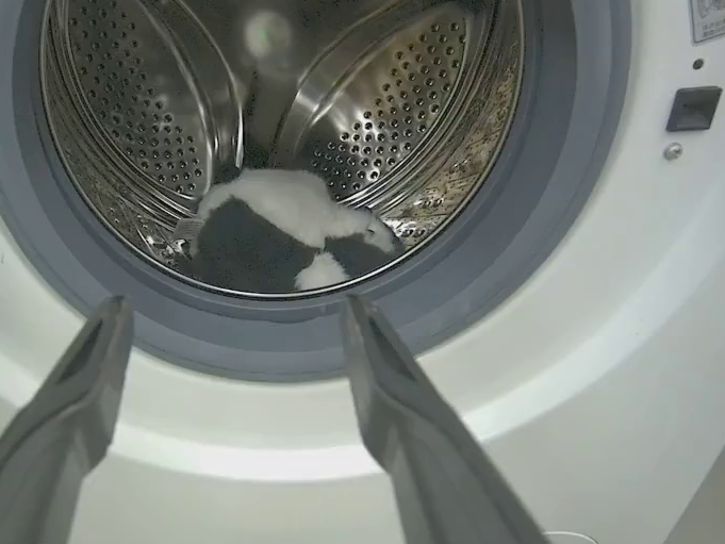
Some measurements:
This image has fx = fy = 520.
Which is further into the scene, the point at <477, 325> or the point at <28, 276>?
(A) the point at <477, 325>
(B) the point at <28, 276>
(A)
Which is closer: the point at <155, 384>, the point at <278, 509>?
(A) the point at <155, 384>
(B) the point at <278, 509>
(A)
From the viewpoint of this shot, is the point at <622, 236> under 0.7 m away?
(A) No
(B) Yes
(B)
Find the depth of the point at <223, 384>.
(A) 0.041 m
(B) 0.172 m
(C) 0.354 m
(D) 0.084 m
(C)
